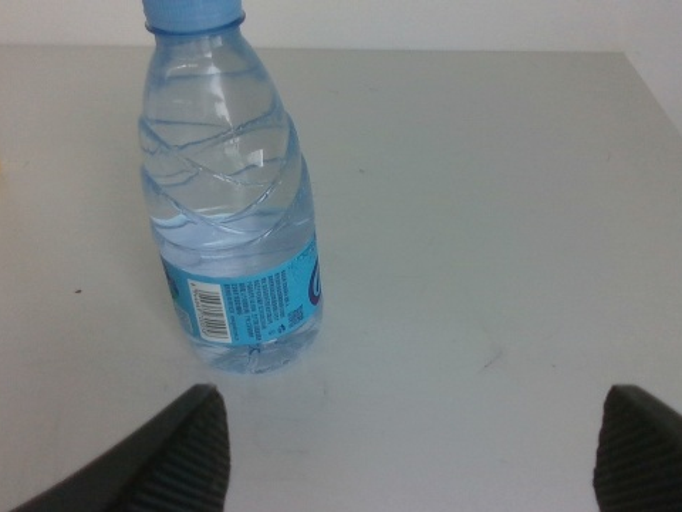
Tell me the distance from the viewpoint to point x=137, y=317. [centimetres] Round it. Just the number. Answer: 32
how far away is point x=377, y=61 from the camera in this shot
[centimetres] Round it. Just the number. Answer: 59
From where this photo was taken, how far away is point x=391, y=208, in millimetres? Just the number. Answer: 395
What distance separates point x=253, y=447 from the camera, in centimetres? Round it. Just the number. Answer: 26
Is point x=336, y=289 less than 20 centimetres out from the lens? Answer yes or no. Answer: no
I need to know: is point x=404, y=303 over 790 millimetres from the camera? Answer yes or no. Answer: no
